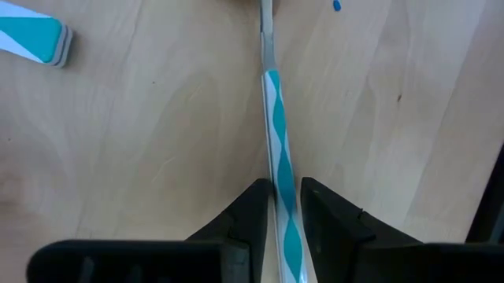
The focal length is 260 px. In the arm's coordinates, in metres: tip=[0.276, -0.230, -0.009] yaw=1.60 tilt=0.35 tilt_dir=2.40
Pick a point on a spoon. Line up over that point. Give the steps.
Spoon: at (280, 149)
Spot straight below the gripper: (277, 188)
Gap right in the picture ~ 0.000 m
Gap up in the picture ~ 0.018 m
Picture right, in the arm's axes = (cos(yaw), sin(yaw)) = (cos(1.60), sin(1.60)) = (-0.029, 1.000)
Picture up, in the arm's axes = (-sin(yaw), cos(yaw)) = (-1.000, -0.029)
Move = gap right * picture right + gap up * picture up = 0.000 * (-0.029, 1.000) + 0.018 * (-1.000, -0.029) = (-0.018, -0.001) m
Goal = tip + move = (0.276, -0.230) + (-0.018, -0.001) = (0.258, -0.231) m
Length of the move = sqrt((-0.018)**2 + (-0.001)**2) = 0.018 m
Lined up before the move (within 0.02 m)? 0.018 < 0.02, so yes
